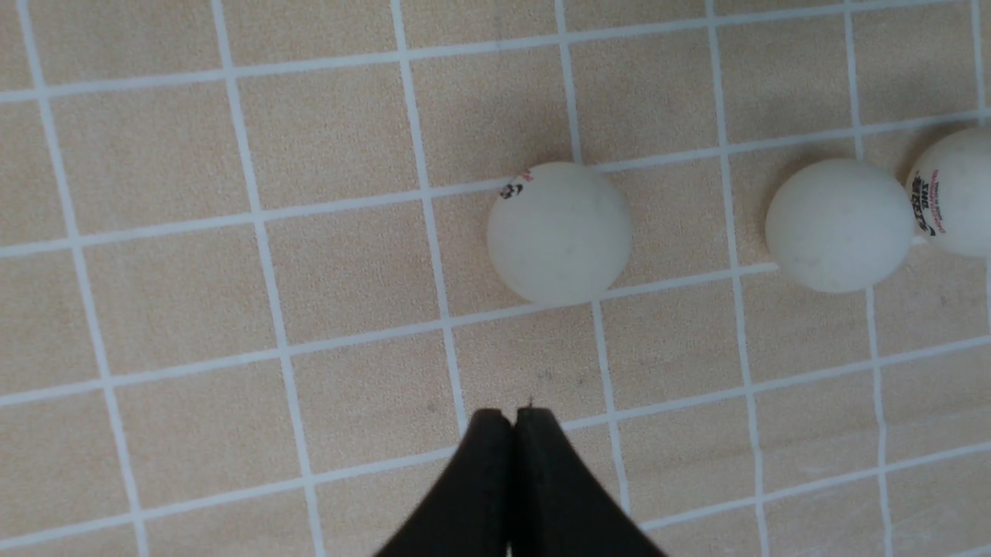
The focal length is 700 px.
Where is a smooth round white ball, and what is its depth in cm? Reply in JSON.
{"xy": [559, 217], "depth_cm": 17.5}
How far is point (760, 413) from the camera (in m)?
0.23
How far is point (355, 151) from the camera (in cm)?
19.8
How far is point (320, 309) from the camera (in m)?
0.20
